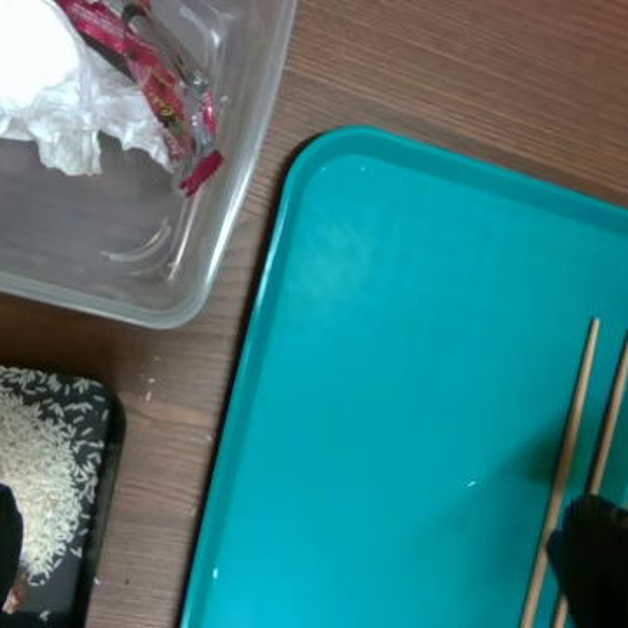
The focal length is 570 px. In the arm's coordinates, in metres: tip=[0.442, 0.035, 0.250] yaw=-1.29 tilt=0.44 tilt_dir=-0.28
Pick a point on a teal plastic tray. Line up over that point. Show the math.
Teal plastic tray: pixel (449, 267)
Going straight down, the gripper lands at: (187, 332)
Offset right in the image ≈ 0.170 m
Offset up in the image ≈ 0.041 m
Image right, in the arm's axes = (cos(yaw), sin(yaw)) = (cos(-1.29), sin(-1.29)) = (0.277, -0.961)
Image up, in the arm's axes = (-sin(yaw), cos(yaw)) = (0.961, 0.277)
Move = offset right · image right + offset up · image up = 0.170 · (0.277, -0.961) + 0.041 · (0.961, 0.277) = (0.086, -0.152) m
Goal = tip + move = (0.442, 0.035) + (0.086, -0.152) = (0.528, -0.117) m
Length of the move = √(0.086² + (-0.152)²) = 0.175 m
Lined up before the move (within 0.02 m)? 0.175 ≥ 0.02, so no
